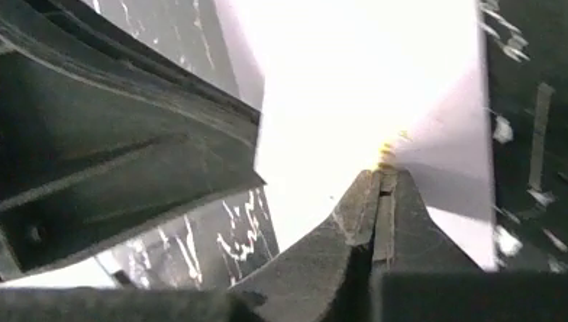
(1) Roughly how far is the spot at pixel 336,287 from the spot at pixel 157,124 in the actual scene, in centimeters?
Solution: about 11.6 centimeters
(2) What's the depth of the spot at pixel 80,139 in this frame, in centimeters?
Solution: about 18.2 centimeters
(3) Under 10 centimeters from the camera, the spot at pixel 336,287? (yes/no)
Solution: yes
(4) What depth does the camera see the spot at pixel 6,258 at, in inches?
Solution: about 7.1 inches
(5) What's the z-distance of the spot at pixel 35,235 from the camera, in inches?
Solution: about 7.3 inches
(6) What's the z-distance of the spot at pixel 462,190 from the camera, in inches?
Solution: about 5.8 inches
